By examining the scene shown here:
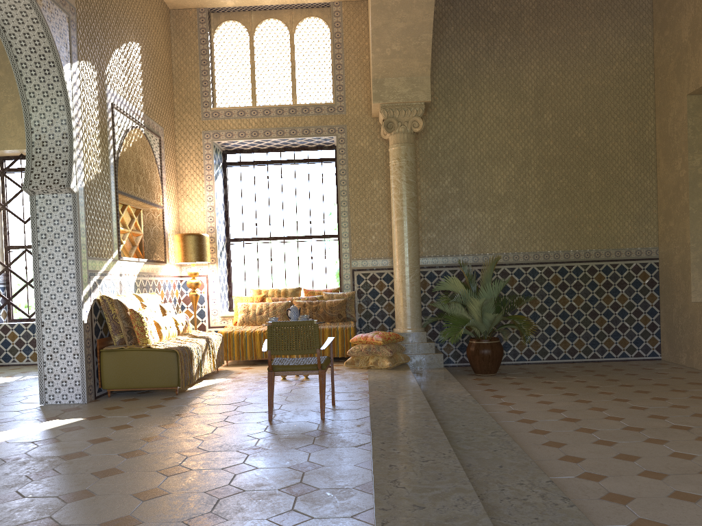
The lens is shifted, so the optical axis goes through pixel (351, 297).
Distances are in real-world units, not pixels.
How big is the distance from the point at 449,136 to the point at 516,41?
259 cm

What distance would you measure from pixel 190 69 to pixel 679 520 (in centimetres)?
1293

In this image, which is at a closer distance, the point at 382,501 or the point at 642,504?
the point at 382,501

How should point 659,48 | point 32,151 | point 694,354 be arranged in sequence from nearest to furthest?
point 32,151 → point 694,354 → point 659,48

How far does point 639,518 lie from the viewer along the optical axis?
4.97 m

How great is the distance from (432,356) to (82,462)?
312 inches

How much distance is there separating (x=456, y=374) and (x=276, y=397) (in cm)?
510

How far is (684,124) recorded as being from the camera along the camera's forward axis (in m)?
12.4

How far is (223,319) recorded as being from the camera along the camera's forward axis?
1390 centimetres

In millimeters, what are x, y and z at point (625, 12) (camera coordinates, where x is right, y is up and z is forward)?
(6123, 6345, 13538)

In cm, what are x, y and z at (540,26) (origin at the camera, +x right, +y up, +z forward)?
(424, 606, 1359)

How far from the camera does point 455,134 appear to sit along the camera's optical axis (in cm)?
1369

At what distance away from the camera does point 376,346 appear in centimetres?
1146

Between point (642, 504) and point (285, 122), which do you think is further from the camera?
point (285, 122)

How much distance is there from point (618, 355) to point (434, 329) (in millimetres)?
4187

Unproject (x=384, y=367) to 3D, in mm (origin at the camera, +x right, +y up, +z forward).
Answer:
(617, -1311, 11266)

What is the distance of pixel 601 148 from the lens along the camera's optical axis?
13631mm

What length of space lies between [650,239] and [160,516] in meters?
12.6

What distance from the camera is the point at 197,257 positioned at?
1278 cm

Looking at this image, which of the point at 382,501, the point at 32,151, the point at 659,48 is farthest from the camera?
the point at 659,48

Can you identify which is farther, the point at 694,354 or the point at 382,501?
the point at 694,354

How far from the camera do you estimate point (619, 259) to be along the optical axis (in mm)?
13677

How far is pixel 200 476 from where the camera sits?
17.4 ft
